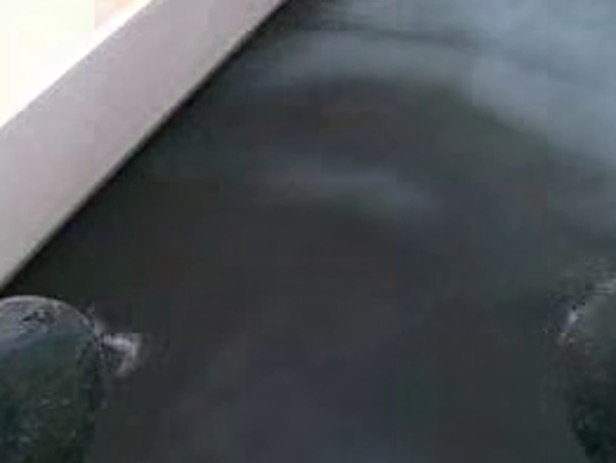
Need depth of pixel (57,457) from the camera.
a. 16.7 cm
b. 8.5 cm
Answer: b.
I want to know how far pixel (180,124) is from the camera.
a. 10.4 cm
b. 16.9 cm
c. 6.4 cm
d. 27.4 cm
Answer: d.
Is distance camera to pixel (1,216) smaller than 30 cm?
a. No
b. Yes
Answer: b.
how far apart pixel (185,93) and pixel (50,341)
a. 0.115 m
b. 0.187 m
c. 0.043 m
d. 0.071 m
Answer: b.
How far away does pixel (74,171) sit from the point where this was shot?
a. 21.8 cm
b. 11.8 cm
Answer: a.
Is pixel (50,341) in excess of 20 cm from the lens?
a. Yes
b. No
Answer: b.
